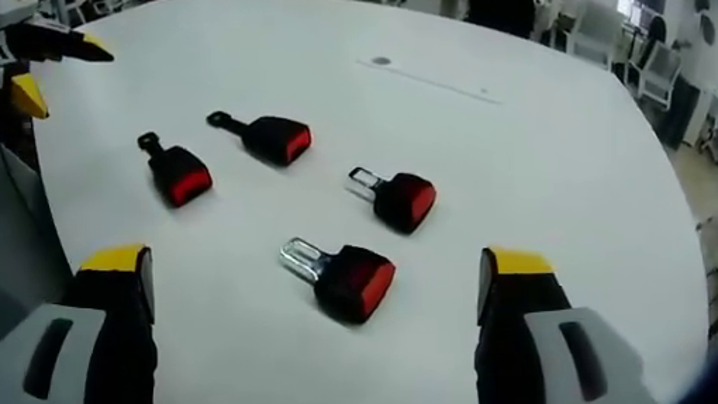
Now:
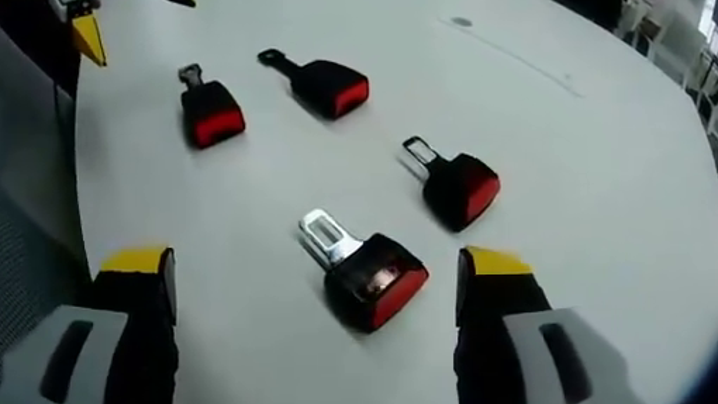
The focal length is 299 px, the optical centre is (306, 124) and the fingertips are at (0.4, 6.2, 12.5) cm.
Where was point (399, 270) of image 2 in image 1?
[373, 269]
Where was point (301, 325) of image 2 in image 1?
[299, 331]
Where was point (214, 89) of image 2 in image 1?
[178, 153]
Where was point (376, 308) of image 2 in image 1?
[364, 301]
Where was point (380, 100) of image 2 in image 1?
[322, 143]
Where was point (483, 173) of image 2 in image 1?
[420, 185]
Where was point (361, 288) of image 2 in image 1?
[347, 288]
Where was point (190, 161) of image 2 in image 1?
[170, 218]
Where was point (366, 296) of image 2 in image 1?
[353, 293]
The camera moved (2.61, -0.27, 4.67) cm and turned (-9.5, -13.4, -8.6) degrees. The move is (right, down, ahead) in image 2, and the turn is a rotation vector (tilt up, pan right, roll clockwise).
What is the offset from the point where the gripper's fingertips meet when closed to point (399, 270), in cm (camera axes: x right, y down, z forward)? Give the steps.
Match in image 1: (373, 269)
Lens distortion: noticeable, but triangulation still works here
Corrected for the turn = (373, 269) rotated by (9.5, 13.4, 8.6) degrees = (424, 233)
Shift in y = 233 - 270 = -37 px
Pixels from centre = 233 - 124 = 109 px
Depth = (focal length * move down - pixels from centre * move ahead) / shift = (299 * (-0.27) - 109 * 4.67) / (-37) = (-80.73 - 509.03) / (-37) = -589.76 / (-37) = 15.9 cm
Right of the camera ≈ 5.6 cm
Down from the camera ≈ 8.9 cm
Offset = (right, down, depth) - fingertips = (5.6, 8.9, 15.9) - (0.4, 6.2, 12.5) = (5.2, 2.7, 3.4) cm
Is that point where the fingertips would close? no
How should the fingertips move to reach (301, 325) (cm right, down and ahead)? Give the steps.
Match in image 1: (299, 331)
Lens distortion: too large to triangulate
Estimated depth ≈ 15.2 cm
Right of the camera ≈ -0.3 cm
Down from the camera ≈ 12.3 cm
Offset = (right, down, depth) - fingertips = (-0.3, 12.3, 15.2) - (0.4, 6.2, 12.5) = (-0.7, 6.1, 2.7) cm
Is that point where the fingertips would close? no
